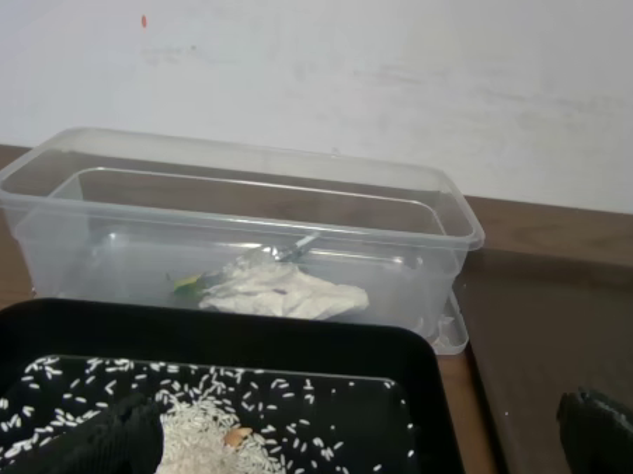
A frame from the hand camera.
Operator: How far would my fingertips travel in a straight line to get to the black tray at x=40, y=328? Roughly is fine. Answer in a sentence.
Robot: The black tray at x=40, y=328 lies roughly 28 cm from the fingertips.
